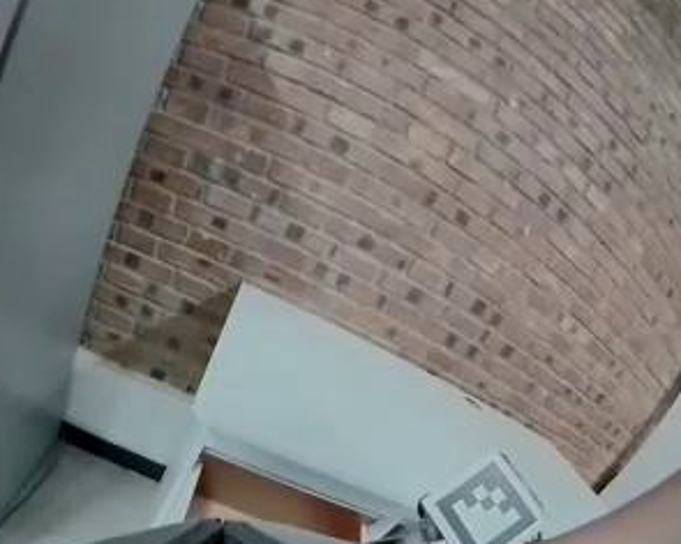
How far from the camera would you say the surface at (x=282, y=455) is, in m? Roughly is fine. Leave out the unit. 0.34
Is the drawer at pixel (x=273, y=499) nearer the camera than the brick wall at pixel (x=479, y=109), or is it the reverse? drawer
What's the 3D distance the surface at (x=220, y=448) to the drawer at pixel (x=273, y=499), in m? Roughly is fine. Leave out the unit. 0.15
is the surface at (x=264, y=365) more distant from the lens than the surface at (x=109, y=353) No.
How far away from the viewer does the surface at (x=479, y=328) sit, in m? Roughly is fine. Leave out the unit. 1.08
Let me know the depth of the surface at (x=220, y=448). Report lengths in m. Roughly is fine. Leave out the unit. 0.39
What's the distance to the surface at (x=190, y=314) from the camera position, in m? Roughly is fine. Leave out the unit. 0.89
